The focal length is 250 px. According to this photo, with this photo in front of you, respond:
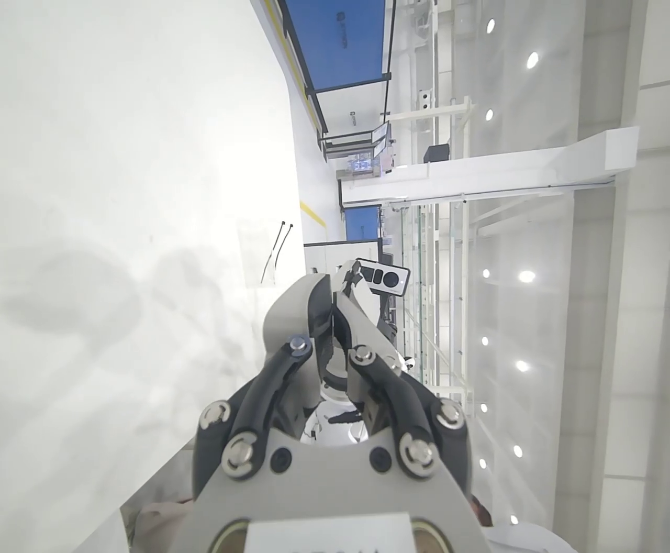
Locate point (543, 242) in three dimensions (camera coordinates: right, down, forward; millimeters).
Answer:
(2983, -692, 3271)

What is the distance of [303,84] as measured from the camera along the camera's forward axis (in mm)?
2424

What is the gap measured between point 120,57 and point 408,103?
590.4cm

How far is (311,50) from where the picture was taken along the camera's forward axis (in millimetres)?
2018

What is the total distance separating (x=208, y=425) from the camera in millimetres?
69

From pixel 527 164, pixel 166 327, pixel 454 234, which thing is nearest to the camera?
pixel 166 327

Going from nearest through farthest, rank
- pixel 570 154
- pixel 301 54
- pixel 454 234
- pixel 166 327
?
pixel 166 327, pixel 301 54, pixel 570 154, pixel 454 234

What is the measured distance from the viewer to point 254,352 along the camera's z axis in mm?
336

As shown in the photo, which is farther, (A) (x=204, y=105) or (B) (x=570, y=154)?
(B) (x=570, y=154)

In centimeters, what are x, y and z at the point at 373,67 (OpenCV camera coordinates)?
(40.5, -212.8, 221.4)

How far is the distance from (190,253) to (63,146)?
0.352 feet

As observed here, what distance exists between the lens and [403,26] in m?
4.453

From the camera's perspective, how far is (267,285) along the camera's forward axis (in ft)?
1.254

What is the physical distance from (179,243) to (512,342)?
485.2 centimetres

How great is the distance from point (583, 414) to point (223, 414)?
4.352 m

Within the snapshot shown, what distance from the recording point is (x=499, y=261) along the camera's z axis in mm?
4035

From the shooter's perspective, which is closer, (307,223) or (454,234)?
(307,223)

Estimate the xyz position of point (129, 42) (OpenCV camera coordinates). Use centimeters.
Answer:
(-15.1, -18.6, 16.8)

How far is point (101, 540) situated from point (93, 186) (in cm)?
23.1

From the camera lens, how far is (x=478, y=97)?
409.6 centimetres

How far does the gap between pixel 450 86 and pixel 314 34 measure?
12.993ft

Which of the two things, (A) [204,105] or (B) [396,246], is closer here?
(A) [204,105]

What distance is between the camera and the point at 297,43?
1.957 meters
